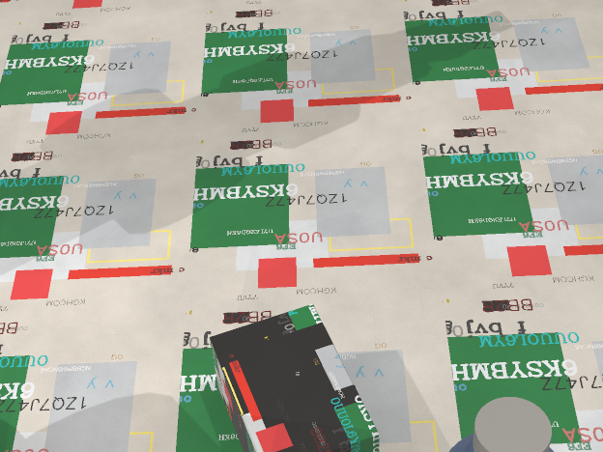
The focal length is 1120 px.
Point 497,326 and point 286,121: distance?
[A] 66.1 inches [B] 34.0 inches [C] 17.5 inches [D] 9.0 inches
[D]
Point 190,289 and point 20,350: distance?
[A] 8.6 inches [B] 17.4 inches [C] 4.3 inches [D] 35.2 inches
[C]
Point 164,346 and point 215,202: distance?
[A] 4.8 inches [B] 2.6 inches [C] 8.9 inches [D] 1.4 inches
[A]
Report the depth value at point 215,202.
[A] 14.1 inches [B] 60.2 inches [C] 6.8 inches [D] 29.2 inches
[D]
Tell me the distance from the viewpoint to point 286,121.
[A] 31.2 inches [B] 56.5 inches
[A]
